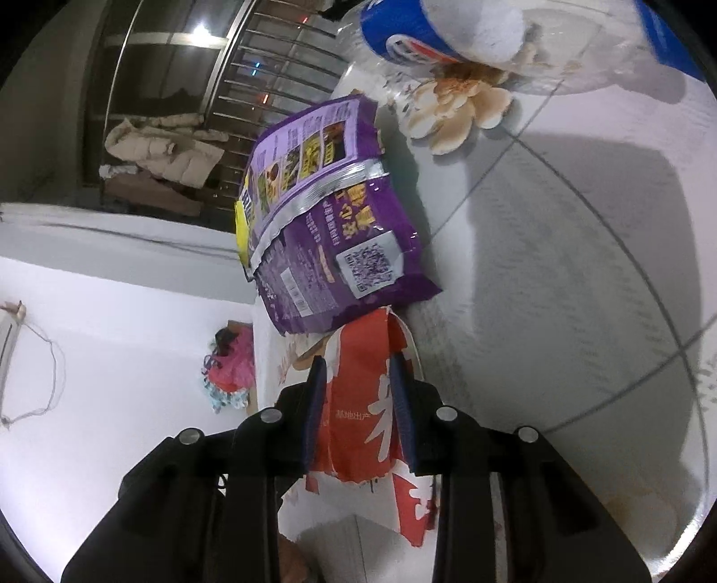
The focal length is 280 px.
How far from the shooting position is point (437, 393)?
8.9 centimetres

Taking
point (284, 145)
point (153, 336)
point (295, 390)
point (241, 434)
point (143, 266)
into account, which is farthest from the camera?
point (153, 336)

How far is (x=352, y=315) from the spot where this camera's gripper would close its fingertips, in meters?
0.03

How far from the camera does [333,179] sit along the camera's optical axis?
125 millimetres

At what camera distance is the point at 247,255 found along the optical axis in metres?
0.25

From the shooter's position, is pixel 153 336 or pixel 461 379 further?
pixel 153 336

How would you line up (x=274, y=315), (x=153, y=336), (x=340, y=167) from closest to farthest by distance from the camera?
(x=340, y=167), (x=274, y=315), (x=153, y=336)

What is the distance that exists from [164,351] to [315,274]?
5.544 ft

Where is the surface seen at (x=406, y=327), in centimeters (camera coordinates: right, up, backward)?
(2.3, -1.4, -12.3)

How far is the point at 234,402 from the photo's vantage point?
1353 millimetres

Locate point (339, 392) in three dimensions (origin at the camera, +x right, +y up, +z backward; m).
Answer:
(-0.008, -0.044, -0.123)

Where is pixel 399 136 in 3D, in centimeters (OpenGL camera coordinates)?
(2.9, 10.5, -15.8)

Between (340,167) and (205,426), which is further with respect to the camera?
(205,426)

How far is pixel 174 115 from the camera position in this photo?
54.99 inches

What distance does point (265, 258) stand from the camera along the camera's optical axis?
0.19 m

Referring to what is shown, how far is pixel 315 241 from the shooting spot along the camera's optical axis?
5.45 inches

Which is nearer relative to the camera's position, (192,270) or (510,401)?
(510,401)

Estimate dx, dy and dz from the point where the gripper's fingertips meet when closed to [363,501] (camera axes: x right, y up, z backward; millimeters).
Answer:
(3, -85, -2)

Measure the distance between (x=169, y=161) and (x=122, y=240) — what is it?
2.015 feet

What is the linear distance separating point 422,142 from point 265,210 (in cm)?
10.5

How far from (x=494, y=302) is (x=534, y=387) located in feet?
0.11

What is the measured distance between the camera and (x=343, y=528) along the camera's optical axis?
14.4cm

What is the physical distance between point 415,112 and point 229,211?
232.3 centimetres

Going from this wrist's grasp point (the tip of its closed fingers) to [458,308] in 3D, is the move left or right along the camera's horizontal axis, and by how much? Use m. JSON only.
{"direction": "right", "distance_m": 0.039}

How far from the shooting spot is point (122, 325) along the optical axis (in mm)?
1140

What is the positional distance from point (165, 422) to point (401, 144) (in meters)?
1.78

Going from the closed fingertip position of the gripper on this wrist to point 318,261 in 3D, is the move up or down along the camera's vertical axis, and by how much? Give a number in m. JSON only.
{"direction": "up", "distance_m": 0.055}
